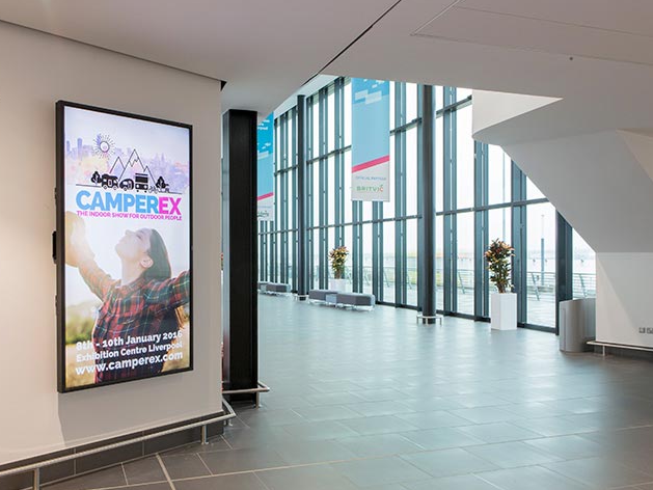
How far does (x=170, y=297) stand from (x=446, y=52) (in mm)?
3081

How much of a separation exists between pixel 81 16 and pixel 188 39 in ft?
2.58

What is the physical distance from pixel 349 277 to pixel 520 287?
9203 mm

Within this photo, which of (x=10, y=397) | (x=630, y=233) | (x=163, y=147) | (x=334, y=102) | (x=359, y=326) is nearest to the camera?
(x=10, y=397)

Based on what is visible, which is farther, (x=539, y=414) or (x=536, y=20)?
(x=539, y=414)

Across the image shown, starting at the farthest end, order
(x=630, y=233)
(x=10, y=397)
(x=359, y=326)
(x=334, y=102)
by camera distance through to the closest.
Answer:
(x=334, y=102) → (x=359, y=326) → (x=630, y=233) → (x=10, y=397)

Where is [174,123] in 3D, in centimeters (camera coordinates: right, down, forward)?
(-127, -102, 504)

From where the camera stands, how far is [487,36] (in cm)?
476

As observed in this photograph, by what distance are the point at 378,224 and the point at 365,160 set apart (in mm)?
6962

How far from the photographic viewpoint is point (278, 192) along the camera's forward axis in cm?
3077

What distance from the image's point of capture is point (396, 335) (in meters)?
12.8

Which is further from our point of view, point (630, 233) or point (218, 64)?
point (630, 233)

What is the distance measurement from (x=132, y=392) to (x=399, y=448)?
2.30 m

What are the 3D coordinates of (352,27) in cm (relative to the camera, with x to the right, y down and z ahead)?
(18, -155, 437)

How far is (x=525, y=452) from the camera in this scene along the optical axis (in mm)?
5176

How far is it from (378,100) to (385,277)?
8628 mm

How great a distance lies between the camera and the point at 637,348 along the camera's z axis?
10.1m

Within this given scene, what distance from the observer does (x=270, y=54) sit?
4.90 m

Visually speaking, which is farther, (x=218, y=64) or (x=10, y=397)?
(x=218, y=64)

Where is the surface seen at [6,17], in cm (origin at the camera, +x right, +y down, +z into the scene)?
(-216, -154, 403)

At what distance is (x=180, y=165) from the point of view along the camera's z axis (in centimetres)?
509

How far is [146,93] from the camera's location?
501cm

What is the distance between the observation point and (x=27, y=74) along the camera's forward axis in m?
4.26
